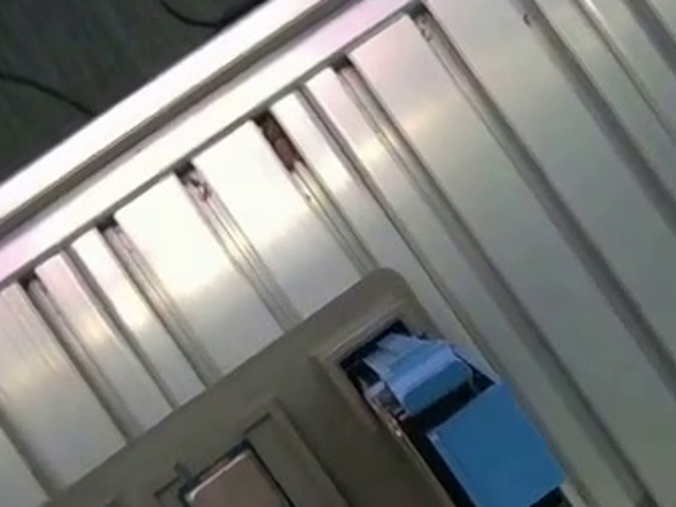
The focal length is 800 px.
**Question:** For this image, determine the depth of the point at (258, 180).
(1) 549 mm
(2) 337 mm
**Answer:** 2

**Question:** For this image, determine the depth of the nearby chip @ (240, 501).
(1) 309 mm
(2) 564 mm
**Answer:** 1

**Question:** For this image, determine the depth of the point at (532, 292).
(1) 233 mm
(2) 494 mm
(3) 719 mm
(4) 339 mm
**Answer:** 4

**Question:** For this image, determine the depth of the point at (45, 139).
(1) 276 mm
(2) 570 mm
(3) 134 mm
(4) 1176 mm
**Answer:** 4

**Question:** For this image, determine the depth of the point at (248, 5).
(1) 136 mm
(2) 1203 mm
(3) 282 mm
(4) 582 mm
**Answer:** 2

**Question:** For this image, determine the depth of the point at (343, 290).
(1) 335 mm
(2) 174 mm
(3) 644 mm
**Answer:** 1

